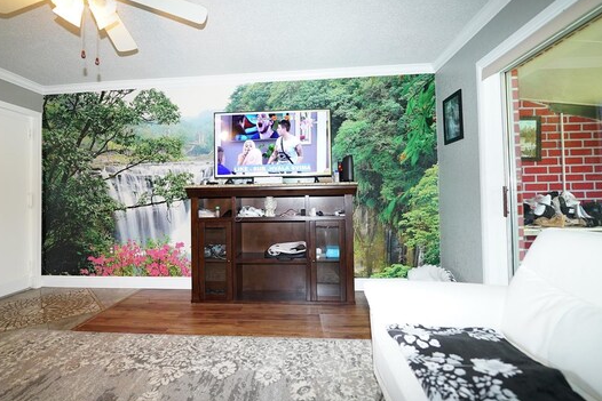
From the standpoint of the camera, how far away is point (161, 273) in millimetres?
3188

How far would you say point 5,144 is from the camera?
9.07ft

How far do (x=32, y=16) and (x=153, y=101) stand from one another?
4.27ft

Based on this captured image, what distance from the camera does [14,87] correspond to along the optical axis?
2810mm

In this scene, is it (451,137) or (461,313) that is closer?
(461,313)

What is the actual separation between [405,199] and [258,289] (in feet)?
5.97

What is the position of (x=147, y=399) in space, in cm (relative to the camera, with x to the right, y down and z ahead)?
(-79, 101, 147)

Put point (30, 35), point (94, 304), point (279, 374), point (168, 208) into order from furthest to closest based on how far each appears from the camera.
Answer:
point (168, 208) > point (94, 304) > point (30, 35) > point (279, 374)

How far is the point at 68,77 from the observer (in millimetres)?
2875

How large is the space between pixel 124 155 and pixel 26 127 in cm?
113

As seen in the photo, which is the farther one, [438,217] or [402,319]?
[438,217]

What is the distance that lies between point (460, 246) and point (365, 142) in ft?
4.27

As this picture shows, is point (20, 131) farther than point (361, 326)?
Yes

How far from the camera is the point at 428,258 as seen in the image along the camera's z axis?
313 cm

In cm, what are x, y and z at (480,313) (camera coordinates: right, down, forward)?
(79, 50, 139)

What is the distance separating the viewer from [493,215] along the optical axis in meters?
2.25

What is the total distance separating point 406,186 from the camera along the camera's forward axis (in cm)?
310

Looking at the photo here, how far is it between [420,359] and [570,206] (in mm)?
1860

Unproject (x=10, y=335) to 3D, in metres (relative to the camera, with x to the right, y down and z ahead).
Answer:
(-2.18, 1.00, 2.05)

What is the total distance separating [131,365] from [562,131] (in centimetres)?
328

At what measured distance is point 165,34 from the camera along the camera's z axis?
2201 millimetres

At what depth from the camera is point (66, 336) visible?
6.70ft

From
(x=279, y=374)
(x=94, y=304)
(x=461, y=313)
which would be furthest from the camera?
(x=94, y=304)
